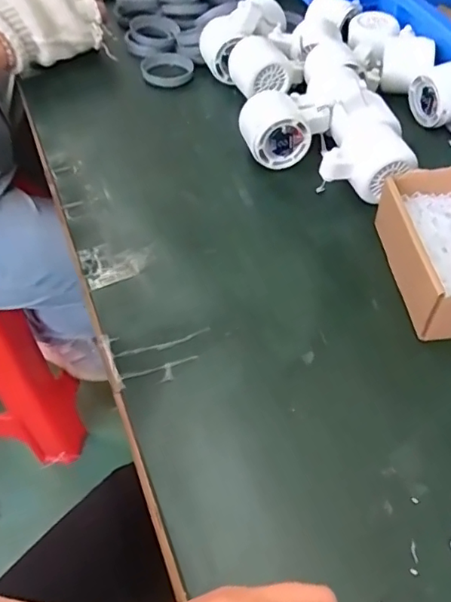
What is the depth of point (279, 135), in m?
0.497
